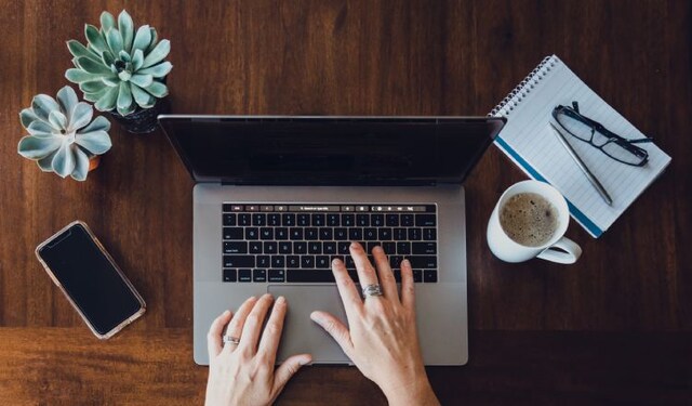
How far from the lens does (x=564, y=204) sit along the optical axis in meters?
0.93

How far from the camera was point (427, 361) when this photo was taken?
100cm

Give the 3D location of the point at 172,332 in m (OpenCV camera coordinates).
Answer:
(-0.26, 0.20, 1.01)

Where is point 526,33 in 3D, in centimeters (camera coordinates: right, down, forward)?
(29, -27, 108)

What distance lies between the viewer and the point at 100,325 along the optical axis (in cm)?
100

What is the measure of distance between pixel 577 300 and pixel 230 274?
53 cm

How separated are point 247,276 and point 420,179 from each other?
296mm

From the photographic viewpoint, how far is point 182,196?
1.04 m

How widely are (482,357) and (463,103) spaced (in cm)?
40

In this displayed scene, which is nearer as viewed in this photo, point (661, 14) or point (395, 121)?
point (395, 121)

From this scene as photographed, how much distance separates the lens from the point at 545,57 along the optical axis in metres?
1.08

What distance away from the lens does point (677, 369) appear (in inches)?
39.8

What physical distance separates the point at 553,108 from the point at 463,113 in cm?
14

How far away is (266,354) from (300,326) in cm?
6

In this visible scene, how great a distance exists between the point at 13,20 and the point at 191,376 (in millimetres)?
629

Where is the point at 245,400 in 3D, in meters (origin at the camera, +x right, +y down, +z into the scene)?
(-0.15, 0.29, 0.98)

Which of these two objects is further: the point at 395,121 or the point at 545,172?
the point at 545,172

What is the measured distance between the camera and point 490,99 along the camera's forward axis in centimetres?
107

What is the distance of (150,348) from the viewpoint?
1012 millimetres

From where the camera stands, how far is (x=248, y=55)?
1.07 meters

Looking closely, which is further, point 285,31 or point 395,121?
point 285,31
